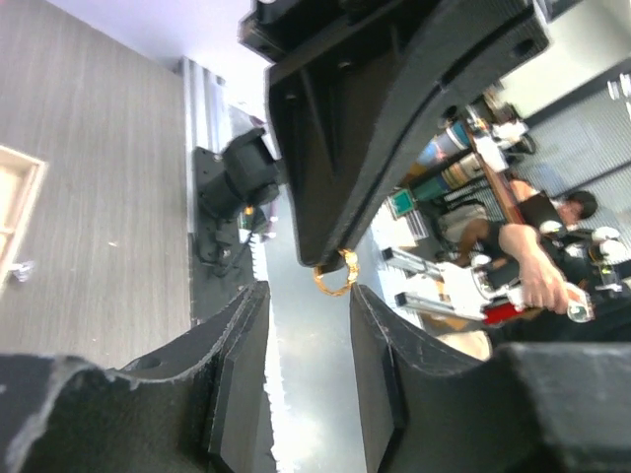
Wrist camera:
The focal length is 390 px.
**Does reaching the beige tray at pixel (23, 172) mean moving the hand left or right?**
left

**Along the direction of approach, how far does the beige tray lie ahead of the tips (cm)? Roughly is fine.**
22 cm

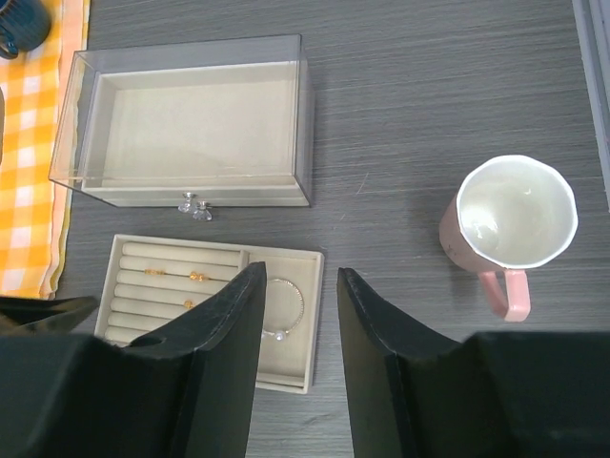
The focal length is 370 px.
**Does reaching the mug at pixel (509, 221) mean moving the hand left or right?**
right

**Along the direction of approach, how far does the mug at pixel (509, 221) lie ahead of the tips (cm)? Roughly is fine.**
15 cm

